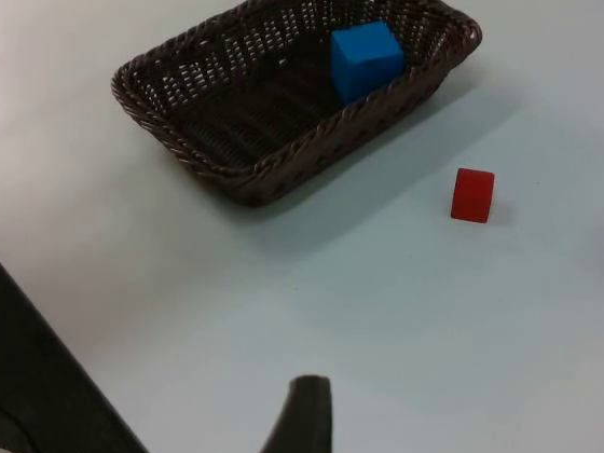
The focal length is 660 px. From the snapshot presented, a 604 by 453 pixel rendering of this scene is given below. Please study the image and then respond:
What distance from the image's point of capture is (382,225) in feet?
1.710

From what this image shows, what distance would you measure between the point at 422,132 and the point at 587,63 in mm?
196

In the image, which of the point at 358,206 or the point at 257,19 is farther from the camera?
the point at 257,19

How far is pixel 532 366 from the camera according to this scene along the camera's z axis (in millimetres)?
432

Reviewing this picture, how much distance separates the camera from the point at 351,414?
41.3 cm

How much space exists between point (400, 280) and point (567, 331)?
117 millimetres

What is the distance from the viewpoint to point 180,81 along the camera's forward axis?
60.0 cm

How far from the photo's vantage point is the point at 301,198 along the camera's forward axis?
54.6cm

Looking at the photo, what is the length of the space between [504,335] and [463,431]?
3.11 inches

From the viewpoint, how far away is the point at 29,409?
1.275 metres

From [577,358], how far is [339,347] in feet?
0.512

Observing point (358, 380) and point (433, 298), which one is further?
point (433, 298)

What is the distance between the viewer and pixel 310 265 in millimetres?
497

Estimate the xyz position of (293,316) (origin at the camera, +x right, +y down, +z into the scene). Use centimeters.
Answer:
(-0.6, 6.4, 46.6)

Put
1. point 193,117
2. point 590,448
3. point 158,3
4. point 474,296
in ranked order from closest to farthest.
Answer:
point 590,448
point 474,296
point 193,117
point 158,3

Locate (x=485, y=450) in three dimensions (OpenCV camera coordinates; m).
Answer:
(0.110, 0.135, 0.395)

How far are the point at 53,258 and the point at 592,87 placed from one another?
1.658ft

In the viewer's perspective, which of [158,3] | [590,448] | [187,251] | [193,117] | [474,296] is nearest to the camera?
[590,448]

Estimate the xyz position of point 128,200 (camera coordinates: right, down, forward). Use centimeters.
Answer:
(-14.6, -2.2, 55.4)

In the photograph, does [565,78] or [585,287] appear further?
[565,78]

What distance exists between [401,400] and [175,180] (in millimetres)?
274

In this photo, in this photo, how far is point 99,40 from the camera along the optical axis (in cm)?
72.3

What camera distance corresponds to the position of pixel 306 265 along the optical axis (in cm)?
49.8
